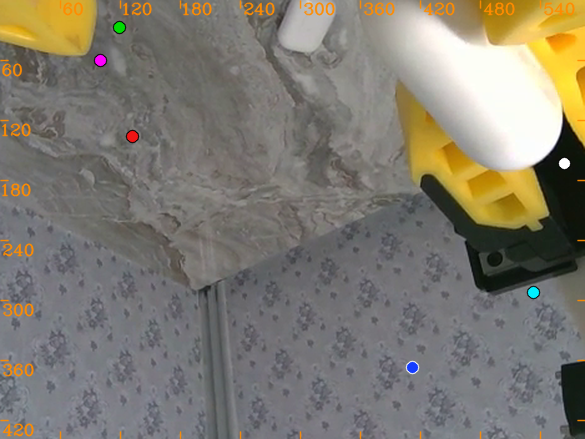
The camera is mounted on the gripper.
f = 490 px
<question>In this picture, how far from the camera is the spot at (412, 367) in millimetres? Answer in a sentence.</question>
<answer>The image puts the spot at (412, 367) at a depth of 705 mm.</answer>
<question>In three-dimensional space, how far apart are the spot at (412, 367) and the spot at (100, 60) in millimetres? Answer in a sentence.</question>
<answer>The actual distance between the spot at (412, 367) and the spot at (100, 60) is close to 566 mm.</answer>
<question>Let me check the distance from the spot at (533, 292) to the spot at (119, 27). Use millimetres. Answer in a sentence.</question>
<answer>Measured in 3D, the distance from the spot at (533, 292) to the spot at (119, 27) is 605 mm.</answer>
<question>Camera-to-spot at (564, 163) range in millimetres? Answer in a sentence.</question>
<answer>The camera is separated from the spot at (564, 163) by 160 mm.</answer>
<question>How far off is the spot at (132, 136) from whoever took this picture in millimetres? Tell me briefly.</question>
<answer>The spot at (132, 136) sits 554 mm from the camera.</answer>
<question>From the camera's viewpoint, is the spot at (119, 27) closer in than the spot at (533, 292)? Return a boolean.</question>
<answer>true</answer>
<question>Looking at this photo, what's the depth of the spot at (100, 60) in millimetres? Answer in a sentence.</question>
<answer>The spot at (100, 60) has a depth from the camera of 466 mm.</answer>
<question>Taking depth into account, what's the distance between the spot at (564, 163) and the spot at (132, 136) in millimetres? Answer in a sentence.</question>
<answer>Measured in 3D, the distance from the spot at (564, 163) to the spot at (132, 136) is 485 mm.</answer>
